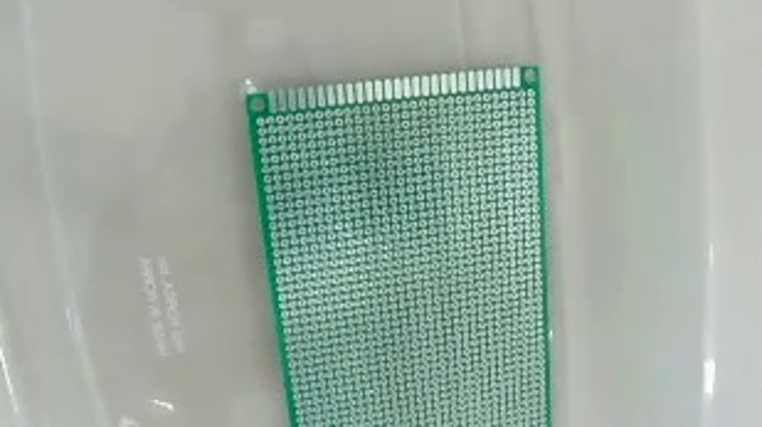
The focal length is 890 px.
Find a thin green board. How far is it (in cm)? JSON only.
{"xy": [400, 186], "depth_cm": 24.1}
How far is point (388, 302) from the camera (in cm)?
25.0
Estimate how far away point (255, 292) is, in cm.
24.1
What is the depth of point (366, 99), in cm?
23.2
